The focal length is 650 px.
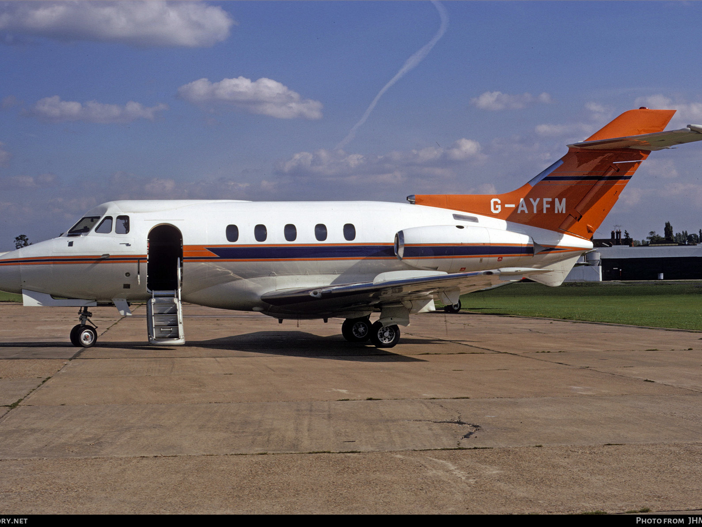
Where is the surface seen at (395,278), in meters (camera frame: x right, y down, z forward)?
(1.13, 0.38, 16.63)

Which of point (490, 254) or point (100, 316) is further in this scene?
point (100, 316)

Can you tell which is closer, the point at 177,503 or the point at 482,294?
the point at 177,503

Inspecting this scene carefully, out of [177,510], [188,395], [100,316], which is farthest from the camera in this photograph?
[100,316]

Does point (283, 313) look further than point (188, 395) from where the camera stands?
Yes

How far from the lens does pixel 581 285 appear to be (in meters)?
65.6

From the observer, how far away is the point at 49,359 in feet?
46.1

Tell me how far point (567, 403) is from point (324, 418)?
3.54m

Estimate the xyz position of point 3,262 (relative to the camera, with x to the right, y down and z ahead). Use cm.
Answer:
(-849, -2, 1610)

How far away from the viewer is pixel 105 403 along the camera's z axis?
9261 mm

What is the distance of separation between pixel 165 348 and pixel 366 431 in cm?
1021

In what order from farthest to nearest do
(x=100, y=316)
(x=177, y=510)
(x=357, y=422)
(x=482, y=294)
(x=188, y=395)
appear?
(x=482, y=294) → (x=100, y=316) → (x=188, y=395) → (x=357, y=422) → (x=177, y=510)

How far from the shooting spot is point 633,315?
28.5 meters

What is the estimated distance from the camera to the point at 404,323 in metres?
16.2

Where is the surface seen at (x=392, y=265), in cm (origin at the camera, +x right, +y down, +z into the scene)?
(106, 5, 1688)

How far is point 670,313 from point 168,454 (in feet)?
94.0

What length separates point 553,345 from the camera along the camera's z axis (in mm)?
17374

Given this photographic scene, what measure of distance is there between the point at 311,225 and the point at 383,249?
6.38ft

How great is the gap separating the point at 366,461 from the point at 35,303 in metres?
12.8

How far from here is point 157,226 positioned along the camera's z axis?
16.4 m

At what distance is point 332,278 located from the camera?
16.7 m

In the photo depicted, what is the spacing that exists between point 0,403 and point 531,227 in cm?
1353

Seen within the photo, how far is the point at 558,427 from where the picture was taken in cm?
782
